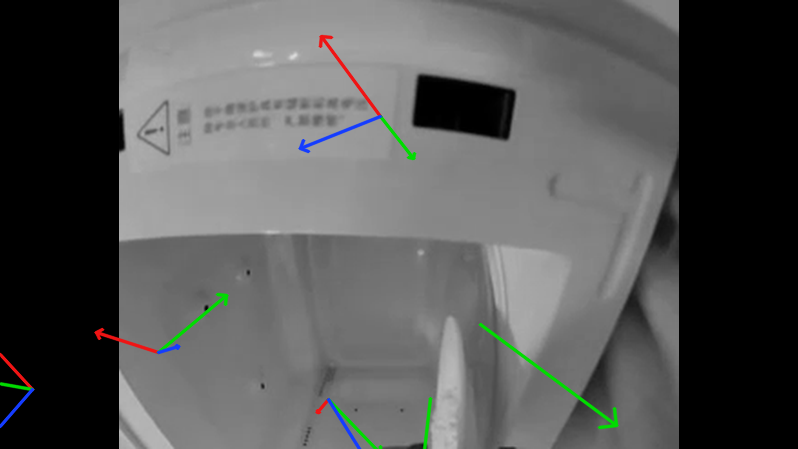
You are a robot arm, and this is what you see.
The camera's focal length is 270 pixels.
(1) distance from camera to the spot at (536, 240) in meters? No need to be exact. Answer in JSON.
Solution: {"answer_m": 0.07}
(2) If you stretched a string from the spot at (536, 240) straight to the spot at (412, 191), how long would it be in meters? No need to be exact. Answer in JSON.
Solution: {"answer_m": 0.04}
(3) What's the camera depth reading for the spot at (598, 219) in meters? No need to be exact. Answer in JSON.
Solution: {"answer_m": 0.07}
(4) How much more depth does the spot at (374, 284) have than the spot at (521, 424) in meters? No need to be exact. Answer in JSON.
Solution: {"answer_m": 0.28}
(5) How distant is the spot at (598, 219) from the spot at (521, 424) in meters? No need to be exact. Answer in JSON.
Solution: {"answer_m": 0.09}
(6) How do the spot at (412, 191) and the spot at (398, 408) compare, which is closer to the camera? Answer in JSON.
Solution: {"answer": "spot at (412, 191)"}
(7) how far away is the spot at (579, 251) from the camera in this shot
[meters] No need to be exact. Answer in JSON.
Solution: {"answer_m": 0.07}
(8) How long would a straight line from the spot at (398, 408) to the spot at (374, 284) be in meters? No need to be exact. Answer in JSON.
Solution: {"answer_m": 0.17}
